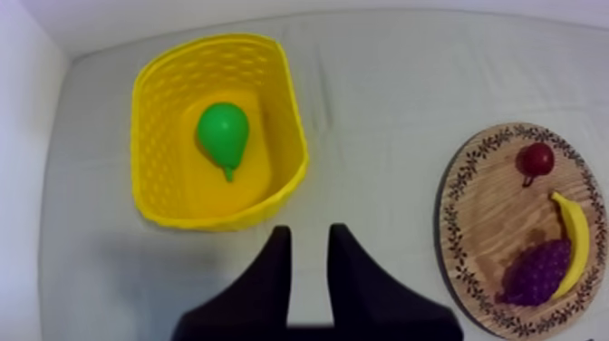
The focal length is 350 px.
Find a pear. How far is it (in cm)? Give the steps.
Position in the image: (224, 131)
Endpoints: (213, 161), (232, 103)
Size in pixels = √((232 - 213)² + (161 - 103)²) = 61 px
True size ≈ 7.8 cm
Depth = focal length × true size / size in pixels = 350 × 7.8 / 61 = 44.8 cm
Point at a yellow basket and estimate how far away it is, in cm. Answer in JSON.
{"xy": [154, 127], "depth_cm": 41.8}
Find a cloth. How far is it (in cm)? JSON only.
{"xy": [389, 90], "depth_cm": 51.0}
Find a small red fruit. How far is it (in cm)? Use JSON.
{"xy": [535, 160], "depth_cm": 42.8}
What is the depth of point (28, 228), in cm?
42.4
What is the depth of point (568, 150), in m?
0.46
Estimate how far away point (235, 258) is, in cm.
43.5
